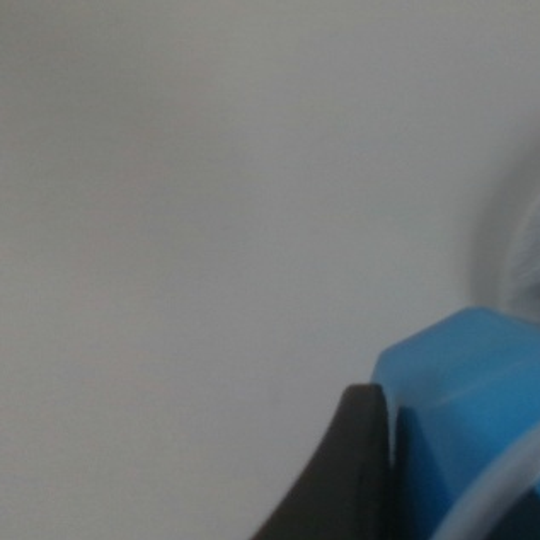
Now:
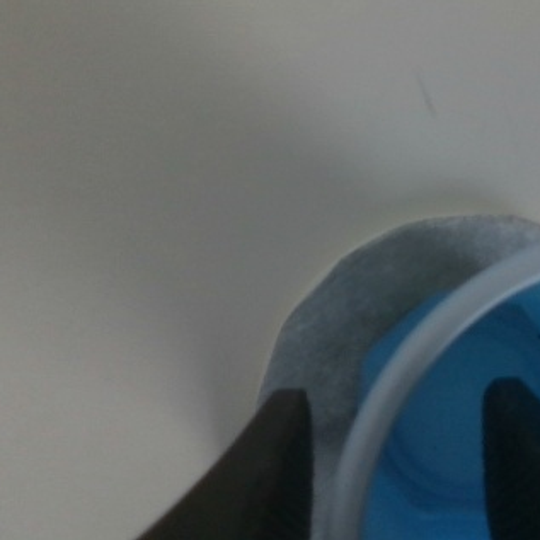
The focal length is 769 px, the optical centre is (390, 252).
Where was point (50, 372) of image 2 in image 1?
[368, 218]
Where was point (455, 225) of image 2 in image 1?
out of view
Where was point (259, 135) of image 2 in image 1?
[534, 57]
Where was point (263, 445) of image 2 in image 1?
on the gripper
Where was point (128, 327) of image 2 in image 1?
[425, 192]
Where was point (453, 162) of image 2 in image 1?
out of view
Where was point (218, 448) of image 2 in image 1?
[480, 291]
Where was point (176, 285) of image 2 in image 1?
[462, 165]
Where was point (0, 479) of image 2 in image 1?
[326, 293]
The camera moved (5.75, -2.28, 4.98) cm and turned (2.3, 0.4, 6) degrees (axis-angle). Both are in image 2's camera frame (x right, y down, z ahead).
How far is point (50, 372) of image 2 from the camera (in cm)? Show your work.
In image 1: (368, 218)
Lens distortion: small
With the camera's turn undone = (368, 218) rotated by (-2.3, -0.4, -6) degrees = (361, 252)
Parallax in x = 361 − 50 = 311 px
Pixels from centre = 361 − 390 = -29 px
Depth = (focal length × move right − pixels from centre × move ahead) ÷ parallax = (769 × 5.75 − (-29) × 4.98) ÷ 311 = (4421.75 − (-144.42)) ÷ 311 = 4566.17 ÷ 311 = 14.7 cm
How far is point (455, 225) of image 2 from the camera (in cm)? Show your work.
In image 1: out of view, so can't triangulate
Depth ≈ 15.7 cm
